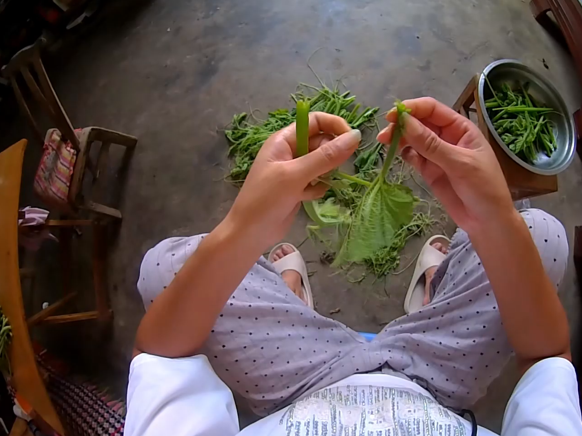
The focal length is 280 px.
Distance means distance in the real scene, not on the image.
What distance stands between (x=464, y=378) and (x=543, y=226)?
249 mm

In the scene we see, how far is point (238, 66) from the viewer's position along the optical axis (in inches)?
35.27

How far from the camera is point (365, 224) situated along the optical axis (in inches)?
7.66

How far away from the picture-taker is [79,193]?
0.75m

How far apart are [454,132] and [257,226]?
17.3 centimetres

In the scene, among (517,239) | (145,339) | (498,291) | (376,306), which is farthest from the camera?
(376,306)

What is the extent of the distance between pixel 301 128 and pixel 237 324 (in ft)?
0.92

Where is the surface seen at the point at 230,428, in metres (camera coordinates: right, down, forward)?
(-0.071, 0.214, 0.225)

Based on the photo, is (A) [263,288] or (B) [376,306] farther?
(B) [376,306]

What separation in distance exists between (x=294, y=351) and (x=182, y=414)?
0.23 meters

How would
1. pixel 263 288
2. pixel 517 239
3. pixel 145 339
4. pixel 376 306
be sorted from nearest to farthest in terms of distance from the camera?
pixel 517 239 < pixel 145 339 < pixel 263 288 < pixel 376 306

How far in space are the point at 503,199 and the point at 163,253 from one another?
14.89 inches

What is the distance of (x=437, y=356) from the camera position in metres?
0.34

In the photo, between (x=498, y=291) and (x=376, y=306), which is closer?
(x=498, y=291)

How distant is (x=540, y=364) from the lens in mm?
184

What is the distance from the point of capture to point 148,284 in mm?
328

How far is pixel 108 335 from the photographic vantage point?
0.96 metres

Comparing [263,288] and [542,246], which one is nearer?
[542,246]

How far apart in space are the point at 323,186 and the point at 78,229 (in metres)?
1.32

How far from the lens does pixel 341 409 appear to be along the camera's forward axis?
0.24 m

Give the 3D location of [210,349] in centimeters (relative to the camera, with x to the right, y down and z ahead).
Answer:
(-11.5, 17.5, 34.2)

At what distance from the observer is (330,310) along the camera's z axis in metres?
0.79

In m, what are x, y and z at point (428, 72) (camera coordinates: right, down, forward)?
(0.438, -0.500, 0.767)
